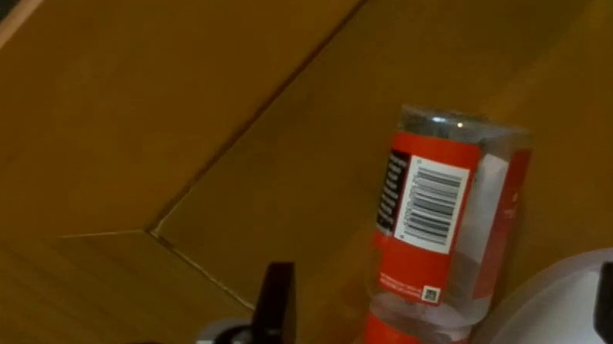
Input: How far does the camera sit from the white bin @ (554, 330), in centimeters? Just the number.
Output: 23.2
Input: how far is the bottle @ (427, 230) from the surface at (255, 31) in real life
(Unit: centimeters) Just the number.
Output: 10.1
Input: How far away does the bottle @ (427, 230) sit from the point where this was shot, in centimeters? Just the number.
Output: 20.3
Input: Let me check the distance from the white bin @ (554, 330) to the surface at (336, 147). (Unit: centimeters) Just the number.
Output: 12.2
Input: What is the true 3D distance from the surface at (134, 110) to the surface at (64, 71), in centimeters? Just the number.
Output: 2.7
